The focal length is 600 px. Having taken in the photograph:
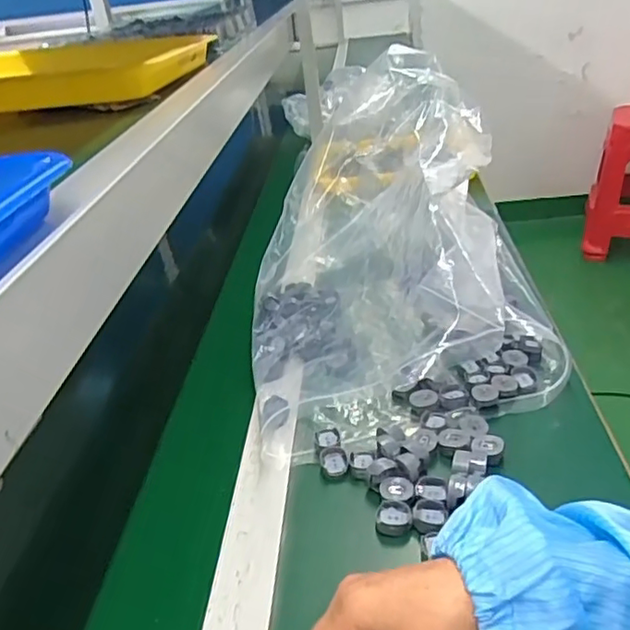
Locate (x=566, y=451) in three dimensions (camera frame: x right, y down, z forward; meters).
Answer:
(0.228, 0.123, 0.544)

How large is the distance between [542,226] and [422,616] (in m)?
2.419

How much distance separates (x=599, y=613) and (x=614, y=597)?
0.044ft

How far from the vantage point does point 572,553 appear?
1.190ft

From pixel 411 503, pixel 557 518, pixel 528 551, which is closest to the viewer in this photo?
pixel 528 551

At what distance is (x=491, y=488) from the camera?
1.277 ft

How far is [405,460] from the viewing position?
521 millimetres

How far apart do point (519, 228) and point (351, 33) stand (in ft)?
3.772

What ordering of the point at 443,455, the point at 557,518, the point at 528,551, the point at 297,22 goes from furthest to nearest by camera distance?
the point at 297,22 > the point at 443,455 > the point at 557,518 > the point at 528,551

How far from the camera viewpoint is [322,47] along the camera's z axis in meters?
2.654

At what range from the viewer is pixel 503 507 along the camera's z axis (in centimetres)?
36.6

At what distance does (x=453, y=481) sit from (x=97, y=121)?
1.617ft

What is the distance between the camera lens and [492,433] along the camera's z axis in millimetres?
567

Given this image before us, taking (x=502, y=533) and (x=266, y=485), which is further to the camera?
(x=266, y=485)

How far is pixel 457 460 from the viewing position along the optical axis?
0.520m

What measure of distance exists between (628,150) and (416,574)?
209.6 cm

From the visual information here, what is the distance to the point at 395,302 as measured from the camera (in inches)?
31.44

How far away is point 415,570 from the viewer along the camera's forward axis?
358 millimetres

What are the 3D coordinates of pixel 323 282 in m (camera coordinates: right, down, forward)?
(0.012, -0.045, 0.824)

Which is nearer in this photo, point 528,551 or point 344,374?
point 528,551

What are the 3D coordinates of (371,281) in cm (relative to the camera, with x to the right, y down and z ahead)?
(8.0, -4.7, 84.5)

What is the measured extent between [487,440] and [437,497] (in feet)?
0.249

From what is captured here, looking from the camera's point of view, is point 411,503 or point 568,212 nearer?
point 411,503
